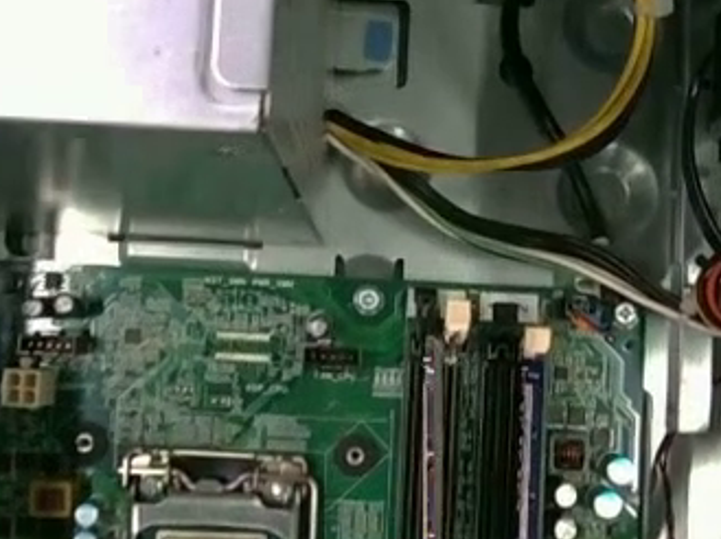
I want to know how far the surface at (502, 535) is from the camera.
Roughly 0.233 meters
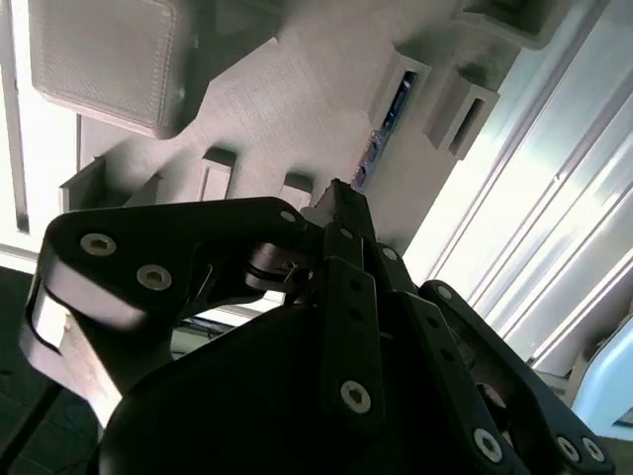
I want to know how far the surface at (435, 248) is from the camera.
Roughly 0.262 meters
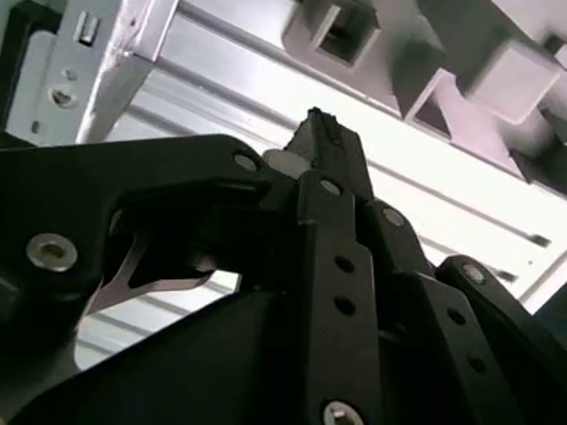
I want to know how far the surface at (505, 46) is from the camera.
Roughly 0.202 meters
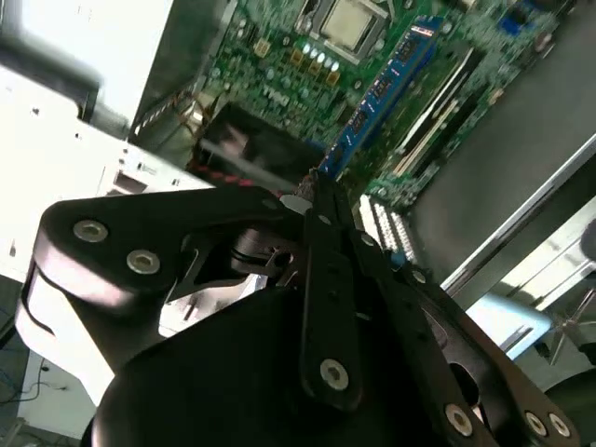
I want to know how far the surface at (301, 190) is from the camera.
Roughly 0.159 meters
